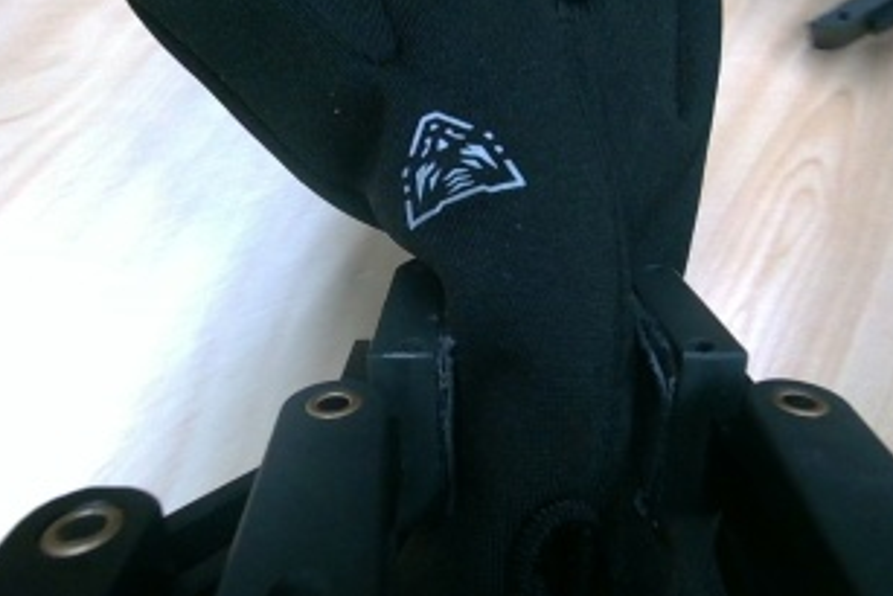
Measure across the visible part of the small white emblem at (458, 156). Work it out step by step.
Physical span ≈ 1.5 cm
Opposite edges: (402, 178), (497, 142)
Span in the image = √((497 − 402)² + (178 − 142)²) = 102 px
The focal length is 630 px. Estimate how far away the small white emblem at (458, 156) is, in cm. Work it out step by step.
Distance from the camera = focal length × physical span / span in the image = 630 × 1.5 / 102 = 9.3 cm
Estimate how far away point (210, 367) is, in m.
0.19
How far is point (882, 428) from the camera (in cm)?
21.6
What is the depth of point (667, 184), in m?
0.11
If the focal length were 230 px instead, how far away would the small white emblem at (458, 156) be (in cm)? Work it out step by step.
Distance from the camera = focal length × physical span / span in the image = 230 × 1.5 / 102 = 3.4 cm
